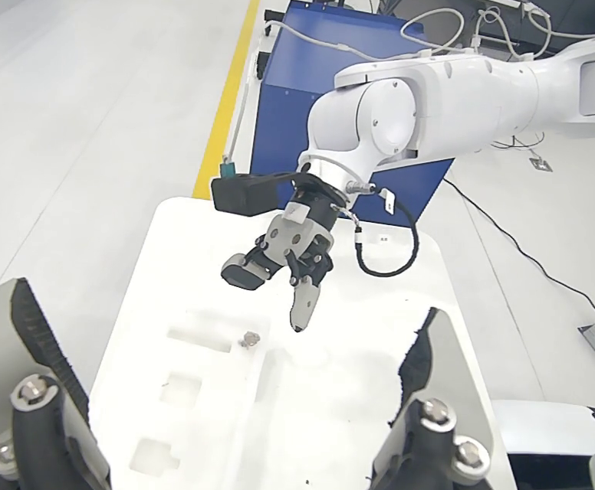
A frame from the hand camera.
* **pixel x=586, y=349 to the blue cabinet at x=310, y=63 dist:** 157 centimeters
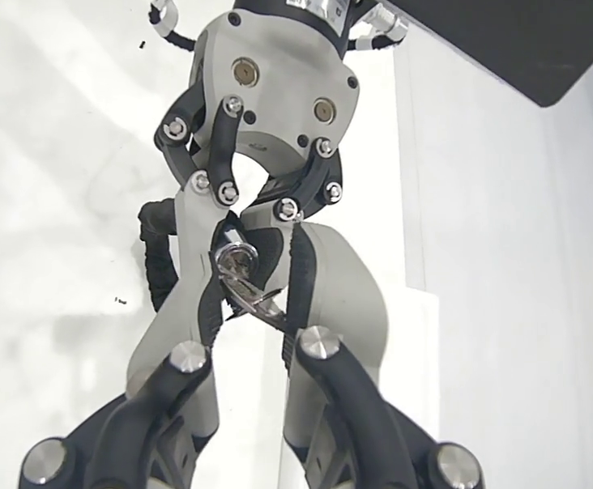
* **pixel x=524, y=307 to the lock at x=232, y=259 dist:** 186 centimeters
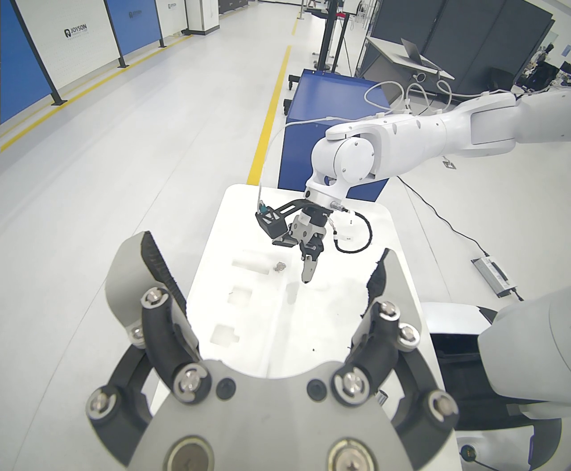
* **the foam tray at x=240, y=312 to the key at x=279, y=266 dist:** 17 centimeters
